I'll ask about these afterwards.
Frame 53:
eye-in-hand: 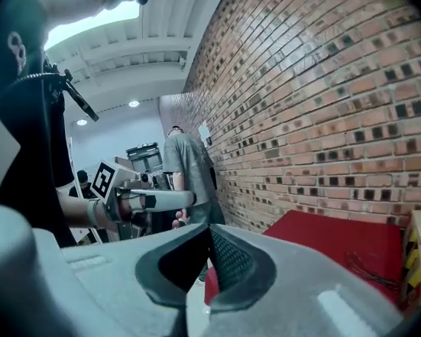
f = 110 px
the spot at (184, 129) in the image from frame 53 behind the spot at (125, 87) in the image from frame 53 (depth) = 1.08 m
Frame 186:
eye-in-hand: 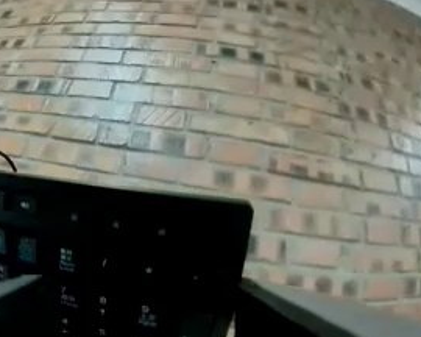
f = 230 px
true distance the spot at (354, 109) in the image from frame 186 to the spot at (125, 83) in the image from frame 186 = 0.60 m
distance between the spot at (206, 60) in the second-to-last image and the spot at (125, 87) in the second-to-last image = 1.16 m
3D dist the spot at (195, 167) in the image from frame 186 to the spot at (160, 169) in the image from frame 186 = 0.07 m
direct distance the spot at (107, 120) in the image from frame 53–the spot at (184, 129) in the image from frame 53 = 4.69 m
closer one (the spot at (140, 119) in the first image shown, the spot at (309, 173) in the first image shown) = the spot at (309, 173) in the first image shown
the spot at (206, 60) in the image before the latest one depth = 0.92 m
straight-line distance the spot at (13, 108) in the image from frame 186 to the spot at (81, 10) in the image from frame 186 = 0.42 m
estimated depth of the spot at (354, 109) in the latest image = 0.62 m
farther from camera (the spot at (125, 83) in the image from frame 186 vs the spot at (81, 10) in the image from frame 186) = the spot at (81, 10) in the image from frame 186
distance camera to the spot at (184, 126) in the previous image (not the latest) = 2.18 m
